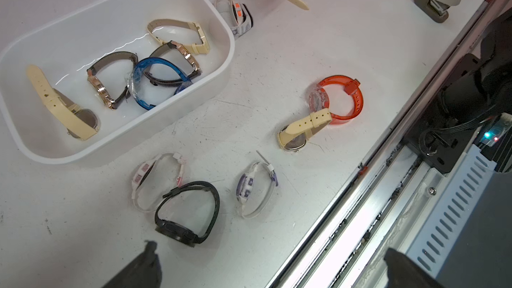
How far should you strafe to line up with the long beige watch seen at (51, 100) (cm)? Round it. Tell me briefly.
Best guess: 23 cm left.
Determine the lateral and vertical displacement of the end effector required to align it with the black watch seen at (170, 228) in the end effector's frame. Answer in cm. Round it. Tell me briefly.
The gripper should go 10 cm left and 10 cm down.
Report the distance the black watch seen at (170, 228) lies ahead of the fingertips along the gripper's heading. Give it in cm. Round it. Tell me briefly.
11 cm.
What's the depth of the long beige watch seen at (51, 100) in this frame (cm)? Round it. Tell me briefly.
About 25 cm from the camera.
